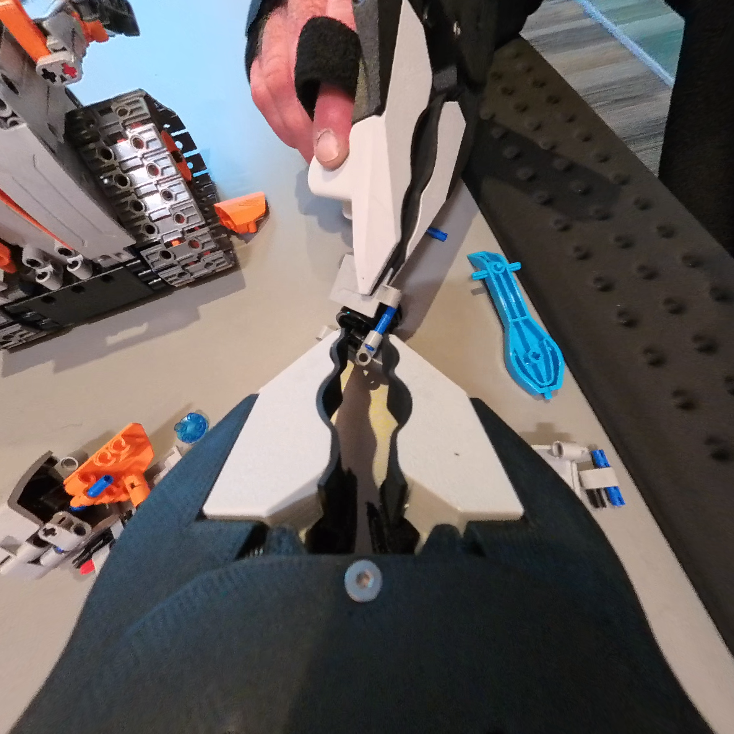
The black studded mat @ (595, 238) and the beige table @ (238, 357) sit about 214 millimetres from each other.
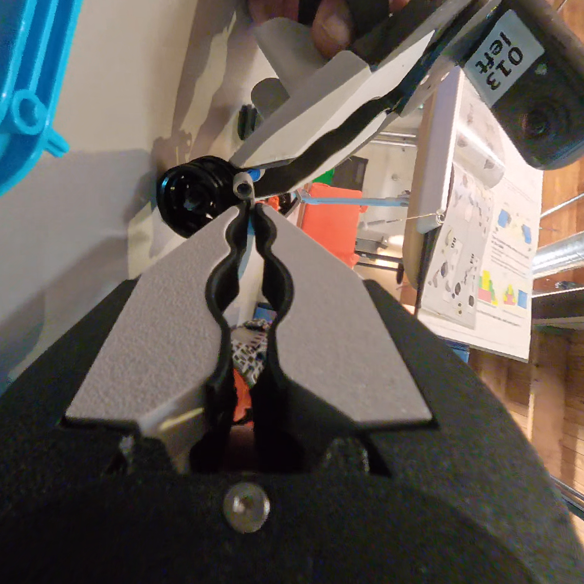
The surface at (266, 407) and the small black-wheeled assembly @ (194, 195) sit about 101 millimetres from each other.
